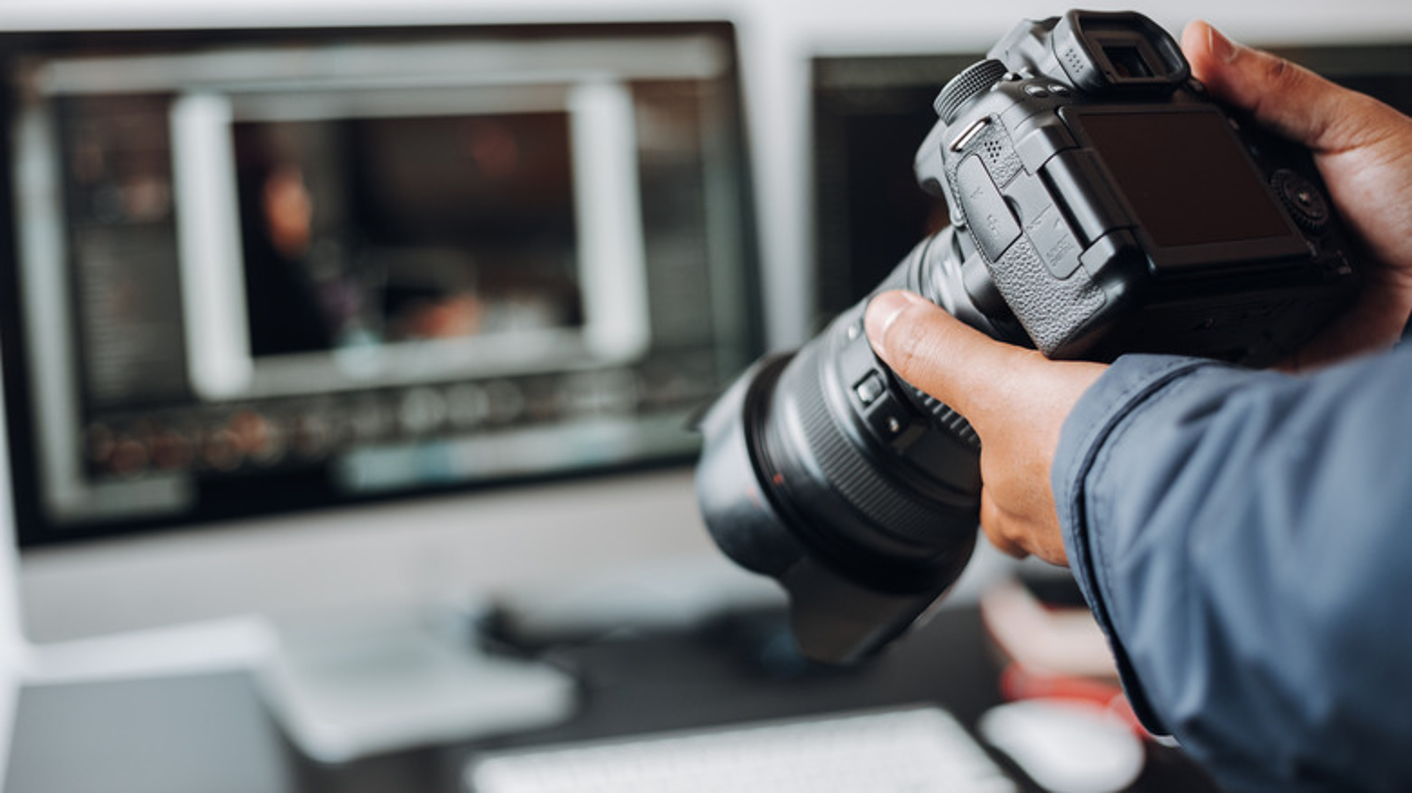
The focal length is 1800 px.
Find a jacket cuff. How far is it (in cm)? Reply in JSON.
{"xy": [1076, 471], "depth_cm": 56.1}
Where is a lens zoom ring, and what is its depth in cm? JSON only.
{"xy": [858, 469], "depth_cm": 68.8}
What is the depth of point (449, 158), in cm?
100.1
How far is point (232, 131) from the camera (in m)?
0.95
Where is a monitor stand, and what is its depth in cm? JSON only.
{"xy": [402, 687], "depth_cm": 102.7}
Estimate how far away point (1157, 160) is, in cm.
59.0
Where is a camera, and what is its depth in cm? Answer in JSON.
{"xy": [1018, 267], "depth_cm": 59.6}
